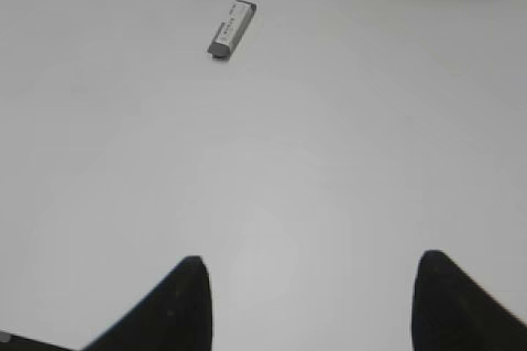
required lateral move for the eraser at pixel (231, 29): left
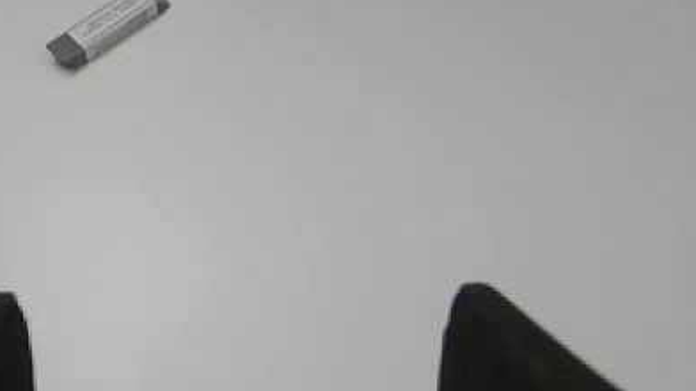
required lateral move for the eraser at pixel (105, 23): left
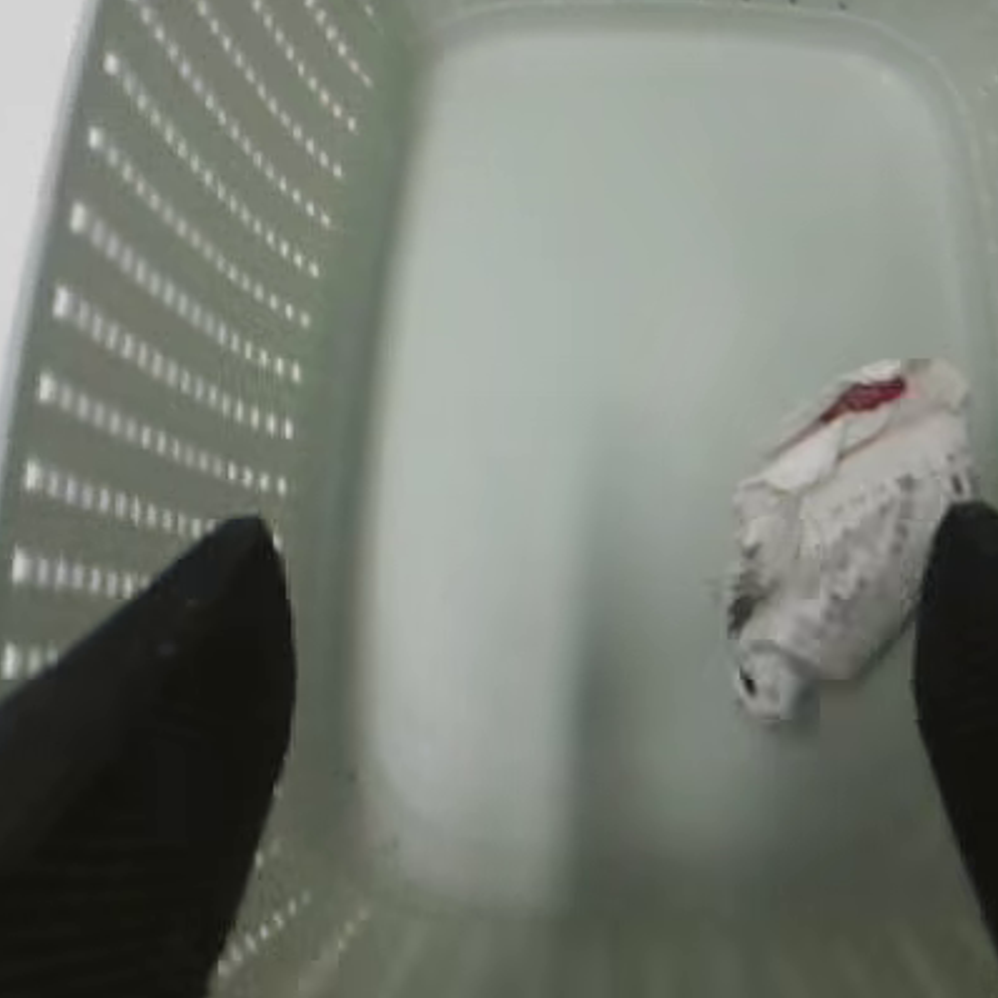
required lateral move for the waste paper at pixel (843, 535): right
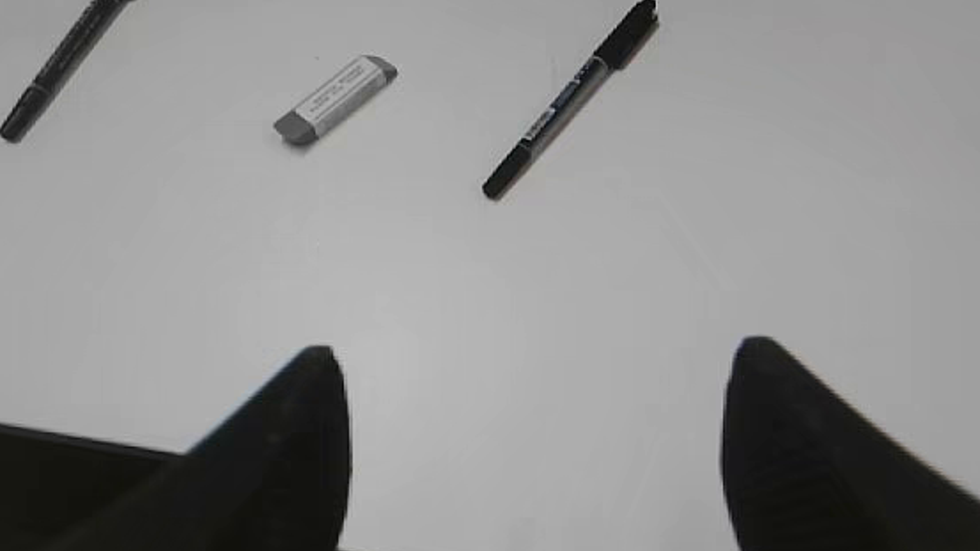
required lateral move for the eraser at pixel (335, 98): left
